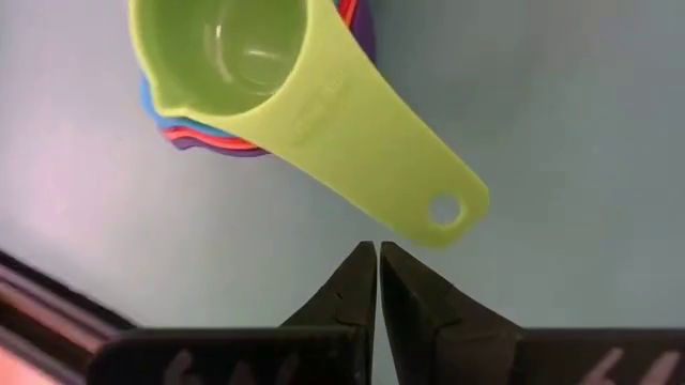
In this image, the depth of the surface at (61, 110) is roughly 211 mm.
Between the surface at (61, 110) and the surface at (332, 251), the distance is 190 mm.
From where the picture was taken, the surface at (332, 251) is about 174 mm away.
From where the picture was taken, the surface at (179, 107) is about 110 mm away.
